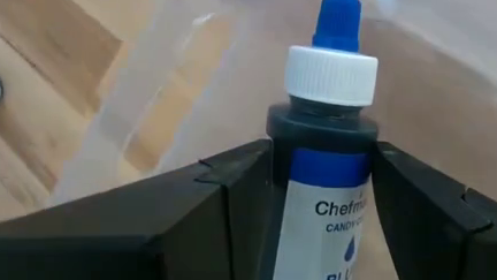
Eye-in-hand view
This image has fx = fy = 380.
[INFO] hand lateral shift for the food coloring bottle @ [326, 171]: 2 millimetres to the left
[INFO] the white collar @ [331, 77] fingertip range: 26 millimetres
